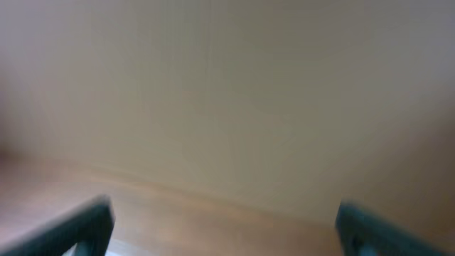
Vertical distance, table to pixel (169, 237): 0.0 cm
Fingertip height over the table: 46.5 cm
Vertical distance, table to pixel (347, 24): 49.4 cm
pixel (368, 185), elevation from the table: 16.9 cm
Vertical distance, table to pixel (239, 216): 0.0 cm
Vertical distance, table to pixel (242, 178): 10.8 cm
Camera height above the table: 54.7 cm
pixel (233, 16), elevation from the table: 48.5 cm
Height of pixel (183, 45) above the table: 42.6 cm
